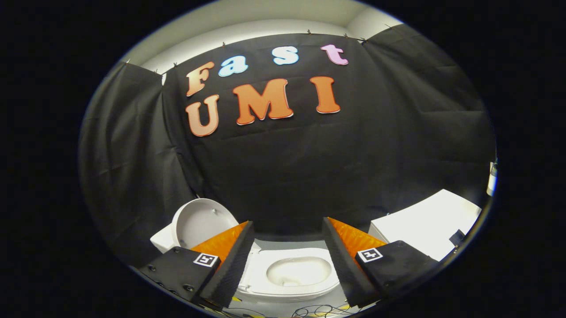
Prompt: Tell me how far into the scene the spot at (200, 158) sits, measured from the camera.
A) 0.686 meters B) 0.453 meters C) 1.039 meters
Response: C)

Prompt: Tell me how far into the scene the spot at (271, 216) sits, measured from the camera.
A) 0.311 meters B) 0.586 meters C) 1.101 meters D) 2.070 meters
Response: C)

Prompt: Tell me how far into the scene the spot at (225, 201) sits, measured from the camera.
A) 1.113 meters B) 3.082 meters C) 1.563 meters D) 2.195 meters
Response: A)

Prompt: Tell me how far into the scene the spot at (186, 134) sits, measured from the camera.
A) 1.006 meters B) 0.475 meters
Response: A)

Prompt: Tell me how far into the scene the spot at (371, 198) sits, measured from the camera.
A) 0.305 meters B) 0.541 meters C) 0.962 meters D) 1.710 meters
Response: C)

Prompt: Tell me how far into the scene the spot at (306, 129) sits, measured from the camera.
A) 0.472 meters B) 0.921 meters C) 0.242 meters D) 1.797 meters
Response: B)

